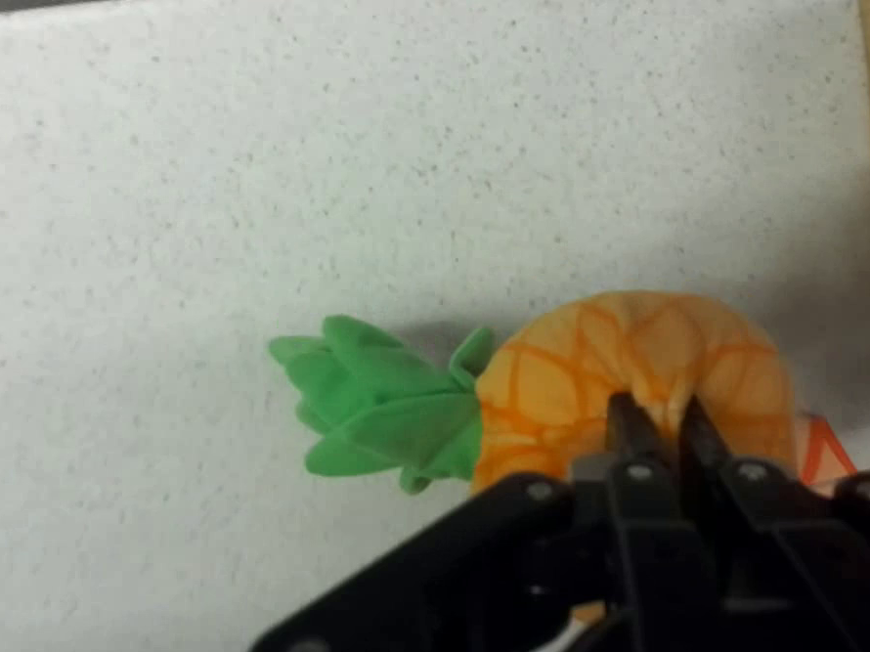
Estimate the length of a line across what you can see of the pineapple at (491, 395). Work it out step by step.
Actual span ~ 13.8 cm
Edges: (298, 409), (786, 374)
Span in pixels = sqrt((786 - 298)**2 + (409 - 374)**2) = 489 px
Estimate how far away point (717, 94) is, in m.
0.28
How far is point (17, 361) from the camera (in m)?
0.28
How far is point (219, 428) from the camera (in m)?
0.30
